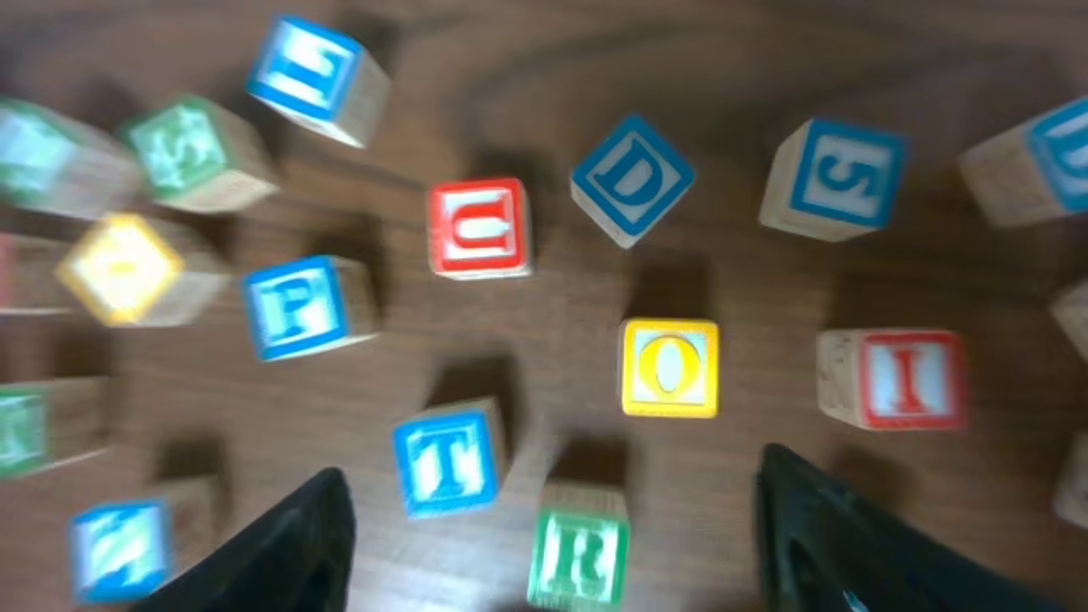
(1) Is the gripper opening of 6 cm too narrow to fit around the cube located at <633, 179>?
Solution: no
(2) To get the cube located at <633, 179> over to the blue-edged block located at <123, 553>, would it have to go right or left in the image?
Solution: left
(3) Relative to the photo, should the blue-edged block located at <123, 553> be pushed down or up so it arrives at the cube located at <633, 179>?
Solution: up
